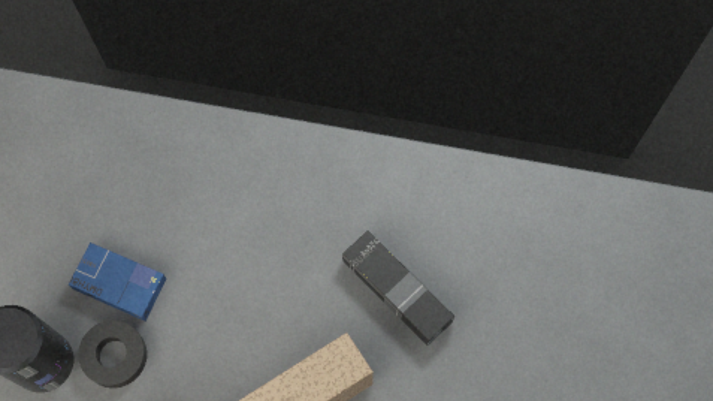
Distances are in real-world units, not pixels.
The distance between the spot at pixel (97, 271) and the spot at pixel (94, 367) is 0.102 m.
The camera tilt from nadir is 19°.
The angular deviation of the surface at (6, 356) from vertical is 90°.
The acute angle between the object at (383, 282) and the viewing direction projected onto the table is 43°.
